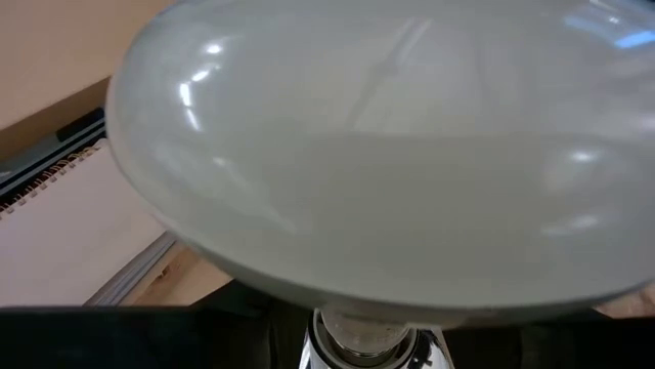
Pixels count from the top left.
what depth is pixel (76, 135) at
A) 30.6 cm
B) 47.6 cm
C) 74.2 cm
A) 30.6 cm
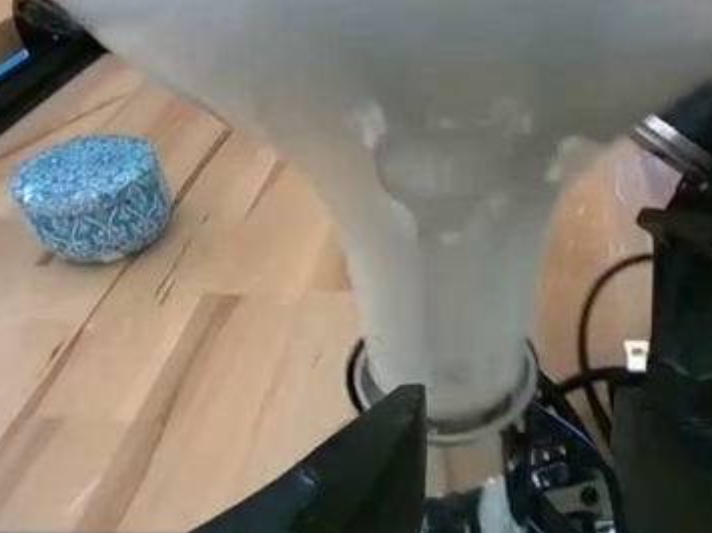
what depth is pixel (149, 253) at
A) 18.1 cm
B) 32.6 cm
B) 32.6 cm
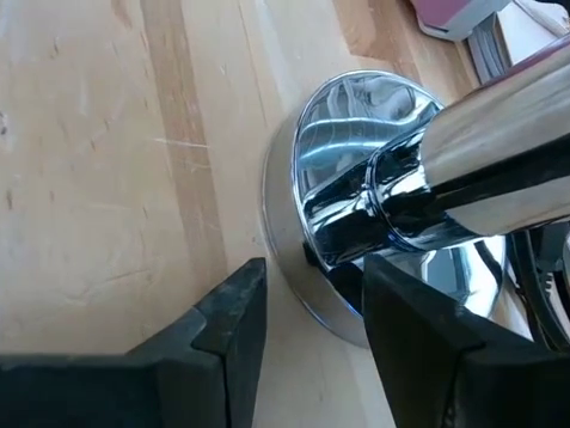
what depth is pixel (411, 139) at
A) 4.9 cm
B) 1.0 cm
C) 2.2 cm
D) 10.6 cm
D) 10.6 cm
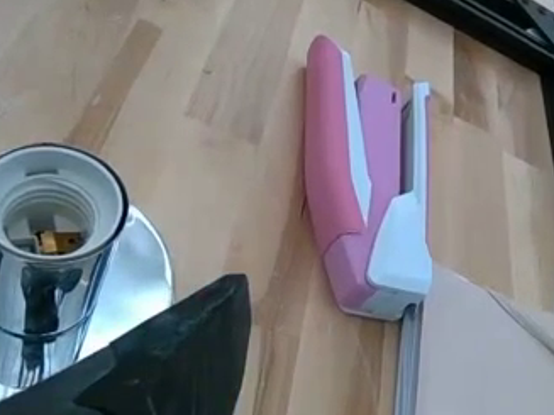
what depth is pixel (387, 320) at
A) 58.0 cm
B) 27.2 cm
B) 27.2 cm
